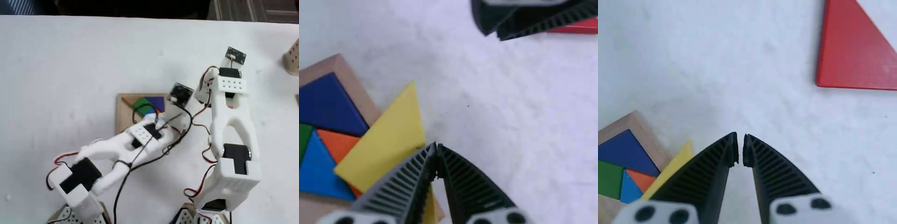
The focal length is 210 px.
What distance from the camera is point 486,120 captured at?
0.491 ft

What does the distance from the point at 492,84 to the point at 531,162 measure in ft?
0.20

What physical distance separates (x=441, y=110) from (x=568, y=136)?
0.311 ft

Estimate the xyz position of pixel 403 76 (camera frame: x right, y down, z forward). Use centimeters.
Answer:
(-2.7, -2.2, 14.5)

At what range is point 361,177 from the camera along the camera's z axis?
4.70 inches

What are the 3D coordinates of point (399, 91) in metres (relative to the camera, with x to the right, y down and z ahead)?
(-0.030, -0.012, 0.143)

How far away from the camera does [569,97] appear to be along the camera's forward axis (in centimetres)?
16.1

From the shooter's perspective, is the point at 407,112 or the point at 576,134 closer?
the point at 407,112

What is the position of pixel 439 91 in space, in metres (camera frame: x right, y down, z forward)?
(-0.003, -0.013, 0.148)

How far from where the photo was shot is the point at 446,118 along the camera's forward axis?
146mm

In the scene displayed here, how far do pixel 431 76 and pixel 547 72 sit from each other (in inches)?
3.43

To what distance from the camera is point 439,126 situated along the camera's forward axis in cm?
14.4

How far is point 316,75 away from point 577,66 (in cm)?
18.4

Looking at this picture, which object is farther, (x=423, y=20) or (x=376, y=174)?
(x=423, y=20)

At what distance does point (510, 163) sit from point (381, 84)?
4.07 inches

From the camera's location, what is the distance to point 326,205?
0.12m

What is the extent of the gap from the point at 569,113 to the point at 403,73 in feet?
0.41

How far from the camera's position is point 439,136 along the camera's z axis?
0.14 metres

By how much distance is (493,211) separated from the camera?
7.0 cm

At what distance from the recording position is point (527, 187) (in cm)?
14.6
